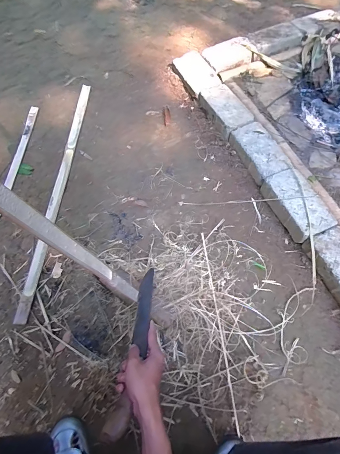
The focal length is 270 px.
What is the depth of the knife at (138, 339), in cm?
55.7
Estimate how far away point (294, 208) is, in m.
0.769
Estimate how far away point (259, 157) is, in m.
0.861
